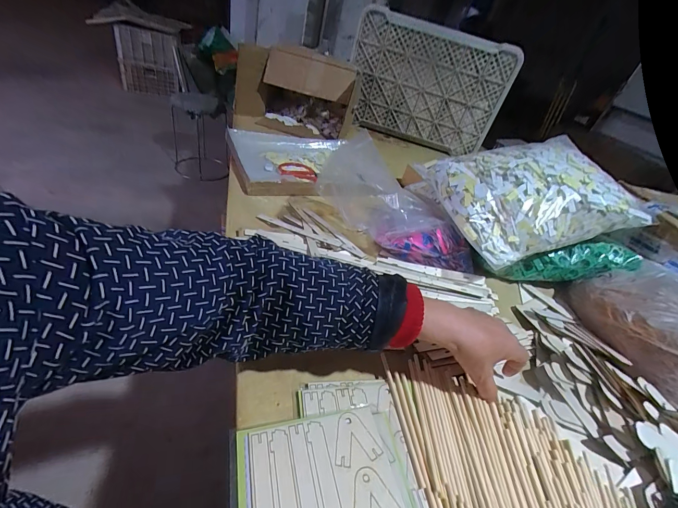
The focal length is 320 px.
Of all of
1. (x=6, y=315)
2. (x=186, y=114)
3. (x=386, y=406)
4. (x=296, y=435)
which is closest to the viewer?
(x=6, y=315)

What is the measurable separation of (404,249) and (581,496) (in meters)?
0.385

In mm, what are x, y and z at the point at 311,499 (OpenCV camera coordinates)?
(-24, 215, 278)

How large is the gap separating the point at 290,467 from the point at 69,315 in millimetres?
228

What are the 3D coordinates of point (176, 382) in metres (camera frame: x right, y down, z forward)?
(-0.496, 0.392, 0.969)

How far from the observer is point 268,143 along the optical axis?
36.69 inches

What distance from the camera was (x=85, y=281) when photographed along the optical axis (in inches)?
7.51

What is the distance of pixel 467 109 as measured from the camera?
1183 mm

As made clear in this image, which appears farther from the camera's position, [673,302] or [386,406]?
[673,302]

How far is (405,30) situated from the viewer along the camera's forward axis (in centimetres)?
107.5

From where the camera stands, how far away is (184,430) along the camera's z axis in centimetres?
92.9

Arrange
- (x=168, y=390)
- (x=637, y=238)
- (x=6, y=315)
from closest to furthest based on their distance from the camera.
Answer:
1. (x=6, y=315)
2. (x=637, y=238)
3. (x=168, y=390)

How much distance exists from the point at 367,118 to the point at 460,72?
0.371 metres

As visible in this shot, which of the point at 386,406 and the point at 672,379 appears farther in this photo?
the point at 672,379

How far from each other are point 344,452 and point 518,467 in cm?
18.1

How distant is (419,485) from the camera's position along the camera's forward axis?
30.6 centimetres

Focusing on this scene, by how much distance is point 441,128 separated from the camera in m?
1.243

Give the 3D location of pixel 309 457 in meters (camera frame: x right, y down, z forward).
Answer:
(-0.028, 0.196, 0.305)

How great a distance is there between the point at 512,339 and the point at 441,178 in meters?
0.350

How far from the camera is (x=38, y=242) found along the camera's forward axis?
175 millimetres

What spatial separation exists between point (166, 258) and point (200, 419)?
906 millimetres

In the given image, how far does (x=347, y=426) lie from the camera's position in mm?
334

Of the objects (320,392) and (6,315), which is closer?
(6,315)
